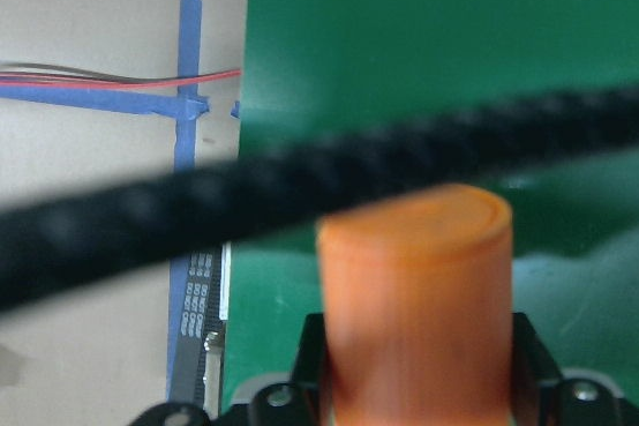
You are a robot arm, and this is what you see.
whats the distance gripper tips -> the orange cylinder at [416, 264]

0.044 meters

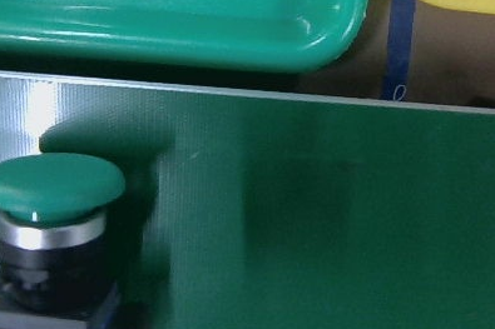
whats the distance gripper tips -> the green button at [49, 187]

0.081 meters

